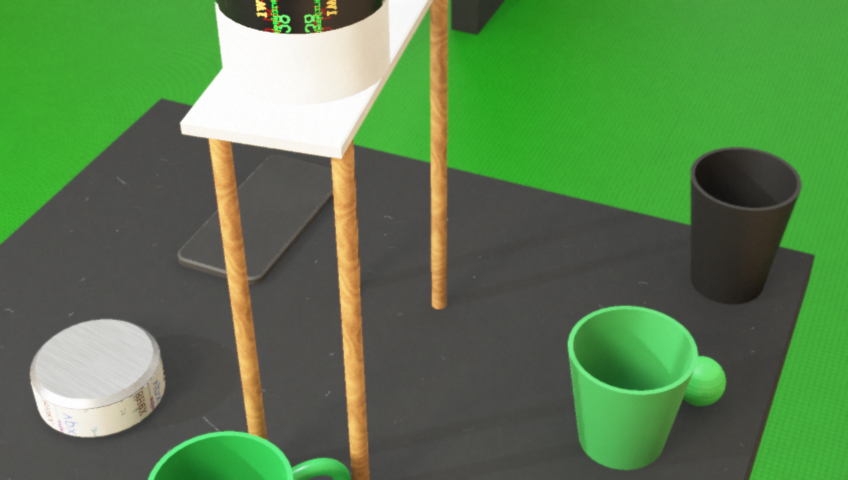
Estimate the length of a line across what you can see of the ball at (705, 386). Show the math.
True span ≈ 3.0 cm
Edges: (699, 405), (715, 362)
Apparent span = √((715 - 699)² + (405 - 362)²) = 46 px
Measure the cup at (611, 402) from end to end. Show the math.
True span ≈ 10.1 cm
Edges: (590, 456), (648, 309)
Apparent span = √((648 - 590)² + (456 - 309)²) = 158 px
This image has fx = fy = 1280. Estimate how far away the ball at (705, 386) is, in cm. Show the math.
Distance = focal length × true span / apparent span = 1280 × 3.0 / 46 = 83.5 cm
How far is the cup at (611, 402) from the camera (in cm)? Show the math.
Distance = focal length × true span / apparent span = 1280 × 10.1 / 158 = 81.8 cm
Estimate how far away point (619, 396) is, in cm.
76.2
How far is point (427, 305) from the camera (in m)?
0.94
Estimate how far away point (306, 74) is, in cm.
62.9
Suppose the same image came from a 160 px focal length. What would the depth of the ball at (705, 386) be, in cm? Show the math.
Distance = focal length × true span / apparent span = 160 × 3.0 / 46 = 10.4 cm
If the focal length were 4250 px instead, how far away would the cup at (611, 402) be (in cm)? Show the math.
Distance = focal length × true span / apparent span = 4250 × 10.1 / 158 = 271.7 cm
